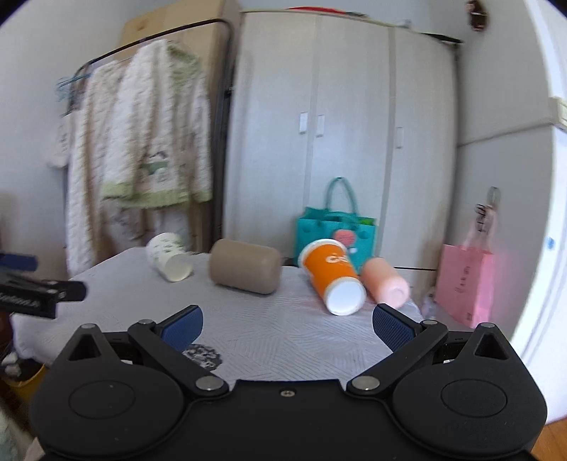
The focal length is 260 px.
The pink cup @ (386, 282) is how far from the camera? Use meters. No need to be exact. About 0.39 m
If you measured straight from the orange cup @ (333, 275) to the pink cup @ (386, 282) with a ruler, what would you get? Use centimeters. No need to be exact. About 9 cm
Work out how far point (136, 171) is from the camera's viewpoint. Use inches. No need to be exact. About 28 in
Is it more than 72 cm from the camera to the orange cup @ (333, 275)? No
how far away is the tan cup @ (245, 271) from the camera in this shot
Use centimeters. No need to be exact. About 40 cm
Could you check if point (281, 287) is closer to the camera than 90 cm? Yes
